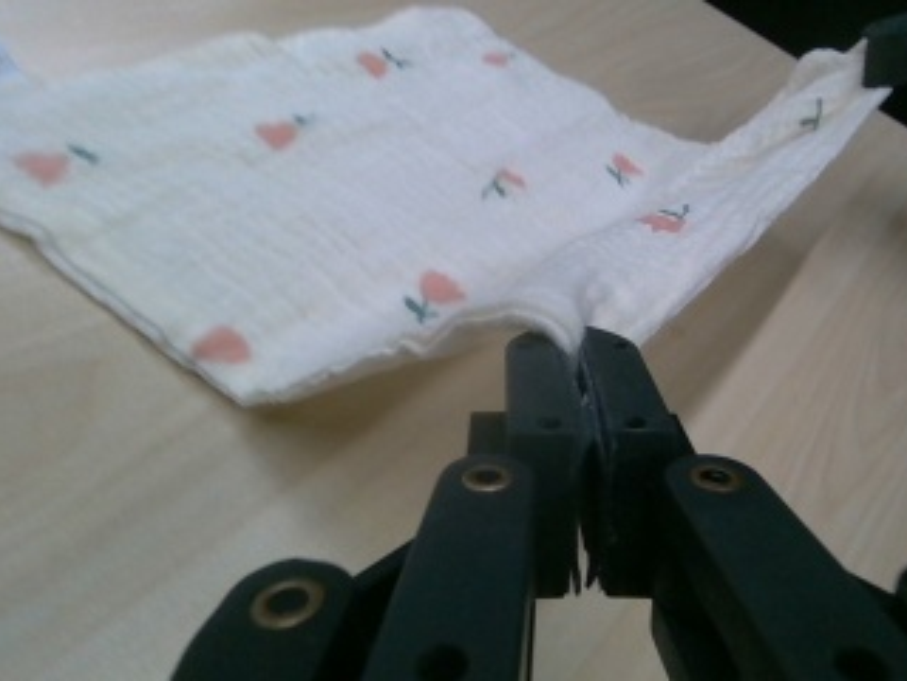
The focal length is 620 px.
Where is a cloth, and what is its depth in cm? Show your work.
Location: (333, 197)
Endpoints: (42, 253), (859, 119)
Apparent size = √((859 − 42)² + (253 − 119)²) = 828 px
Real size ≈ 29.8 cm
Depth = focal length × real size ÷ apparent size = 620 × 29.8 ÷ 828 = 22.3 cm
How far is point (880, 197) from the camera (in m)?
0.392
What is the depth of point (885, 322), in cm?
29.7
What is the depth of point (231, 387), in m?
0.172
